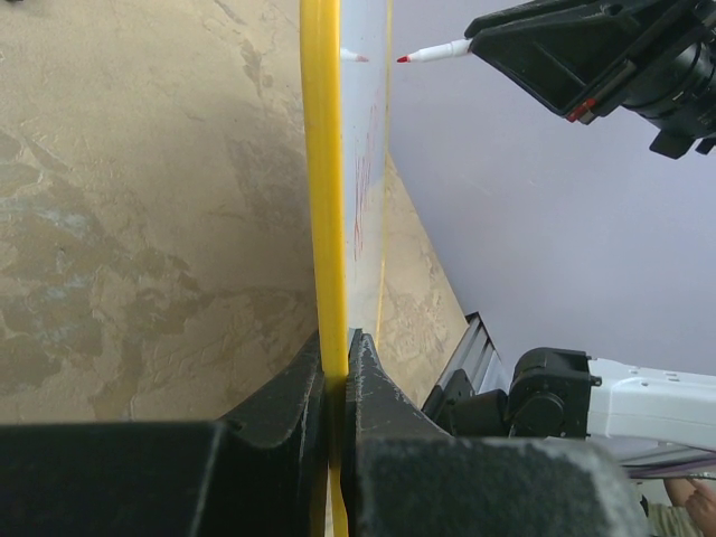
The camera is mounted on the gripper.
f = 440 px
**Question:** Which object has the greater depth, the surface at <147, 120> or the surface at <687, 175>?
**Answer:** The surface at <687, 175>.

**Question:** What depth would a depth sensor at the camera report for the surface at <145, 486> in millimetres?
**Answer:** About 32 millimetres.

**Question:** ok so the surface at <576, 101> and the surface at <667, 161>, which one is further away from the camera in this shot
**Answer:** The surface at <667, 161>.

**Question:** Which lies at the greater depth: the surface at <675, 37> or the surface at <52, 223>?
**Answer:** The surface at <675, 37>.

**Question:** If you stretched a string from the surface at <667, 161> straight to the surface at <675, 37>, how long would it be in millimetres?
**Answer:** About 407 millimetres.

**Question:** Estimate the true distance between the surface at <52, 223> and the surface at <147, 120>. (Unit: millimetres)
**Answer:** About 108 millimetres.

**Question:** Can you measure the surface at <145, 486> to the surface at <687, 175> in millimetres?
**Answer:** About 725 millimetres.

